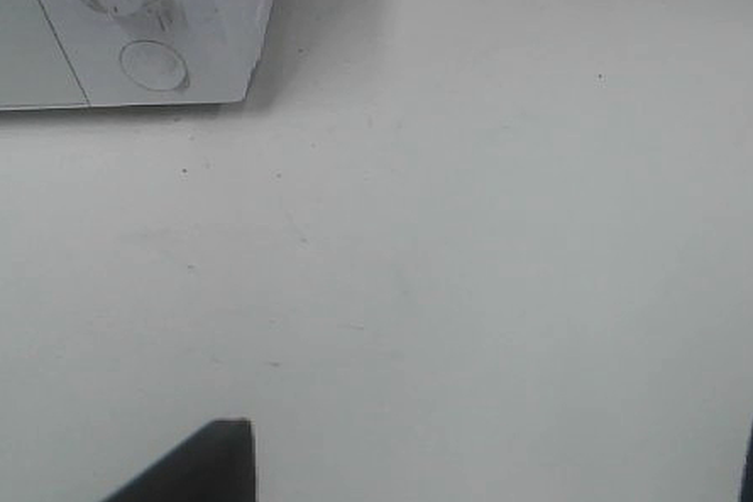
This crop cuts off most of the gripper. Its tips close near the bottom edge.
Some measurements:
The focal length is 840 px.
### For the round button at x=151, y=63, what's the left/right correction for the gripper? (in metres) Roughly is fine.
Around 0.19 m to the left.

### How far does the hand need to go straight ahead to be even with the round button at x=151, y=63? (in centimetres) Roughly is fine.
Estimated 40 cm.

